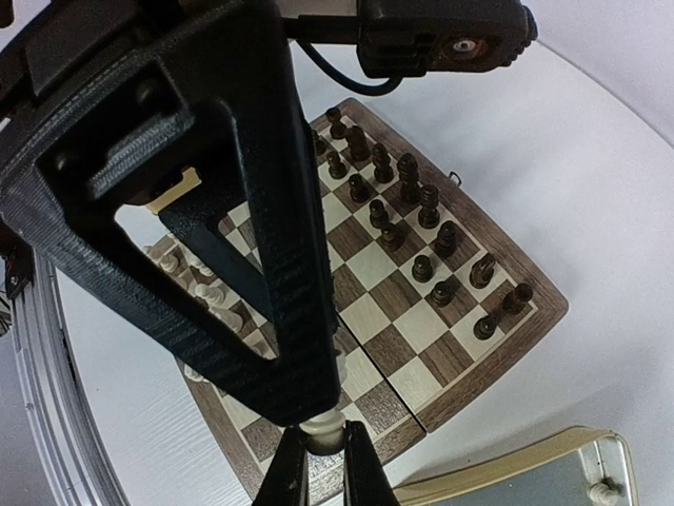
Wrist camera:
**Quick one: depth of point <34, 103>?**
48 mm

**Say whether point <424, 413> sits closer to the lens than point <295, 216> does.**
Nope

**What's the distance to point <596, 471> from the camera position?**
197 mm

